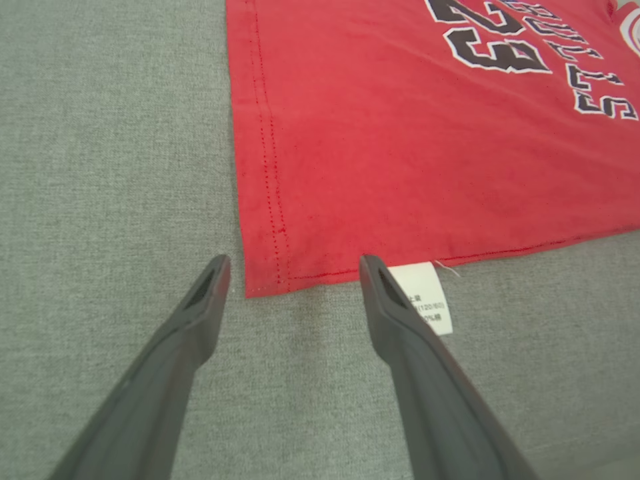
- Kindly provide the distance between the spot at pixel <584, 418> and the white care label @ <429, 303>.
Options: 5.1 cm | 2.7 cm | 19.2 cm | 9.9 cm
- 9.9 cm
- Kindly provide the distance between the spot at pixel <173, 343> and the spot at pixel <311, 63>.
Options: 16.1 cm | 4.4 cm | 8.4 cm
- 16.1 cm
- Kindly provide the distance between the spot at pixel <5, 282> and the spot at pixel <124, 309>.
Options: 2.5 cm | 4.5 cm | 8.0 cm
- 4.5 cm
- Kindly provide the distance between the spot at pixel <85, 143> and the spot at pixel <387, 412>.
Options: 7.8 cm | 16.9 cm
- 16.9 cm
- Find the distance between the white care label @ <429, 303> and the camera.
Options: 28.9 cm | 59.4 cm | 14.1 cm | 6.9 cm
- 14.1 cm
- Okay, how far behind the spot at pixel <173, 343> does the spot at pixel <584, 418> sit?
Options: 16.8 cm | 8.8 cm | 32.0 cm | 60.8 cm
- 8.8 cm
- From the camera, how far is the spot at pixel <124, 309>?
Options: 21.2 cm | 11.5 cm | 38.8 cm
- 11.5 cm
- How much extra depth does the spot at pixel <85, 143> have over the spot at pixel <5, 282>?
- 2.2 cm
